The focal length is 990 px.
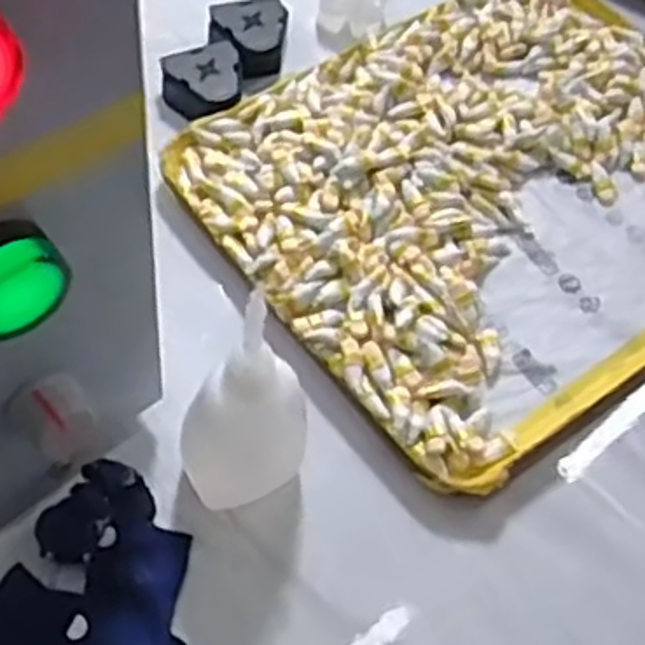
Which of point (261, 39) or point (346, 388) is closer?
point (346, 388)

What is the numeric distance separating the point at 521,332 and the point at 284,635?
0.154 m

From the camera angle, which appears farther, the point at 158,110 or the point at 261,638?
the point at 158,110

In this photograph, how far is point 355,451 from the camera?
1.216 feet

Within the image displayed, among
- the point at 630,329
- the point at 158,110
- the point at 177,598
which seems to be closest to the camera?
the point at 177,598

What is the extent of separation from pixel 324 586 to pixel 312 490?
35mm

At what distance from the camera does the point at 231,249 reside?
1.317 ft

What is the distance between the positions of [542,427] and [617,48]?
20.7 centimetres

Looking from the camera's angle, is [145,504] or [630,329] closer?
[145,504]

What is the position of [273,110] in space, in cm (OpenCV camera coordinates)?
(-2.2, -9.3, 43.5)

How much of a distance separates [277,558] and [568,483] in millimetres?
112

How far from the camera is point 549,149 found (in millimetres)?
447

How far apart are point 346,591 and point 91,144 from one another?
185 mm

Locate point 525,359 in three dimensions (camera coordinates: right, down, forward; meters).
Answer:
(0.080, 0.014, 0.397)

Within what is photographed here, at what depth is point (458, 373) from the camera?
0.379 m

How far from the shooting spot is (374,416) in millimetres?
368

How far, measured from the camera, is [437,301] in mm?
393

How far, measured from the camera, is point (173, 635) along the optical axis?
0.328 metres

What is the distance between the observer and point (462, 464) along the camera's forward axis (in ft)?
1.190

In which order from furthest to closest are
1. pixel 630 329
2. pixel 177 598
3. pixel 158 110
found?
1. pixel 158 110
2. pixel 630 329
3. pixel 177 598

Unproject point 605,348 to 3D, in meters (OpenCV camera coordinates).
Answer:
(0.113, 0.010, 0.402)

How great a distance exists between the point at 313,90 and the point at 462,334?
0.444 feet

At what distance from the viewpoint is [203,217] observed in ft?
1.345
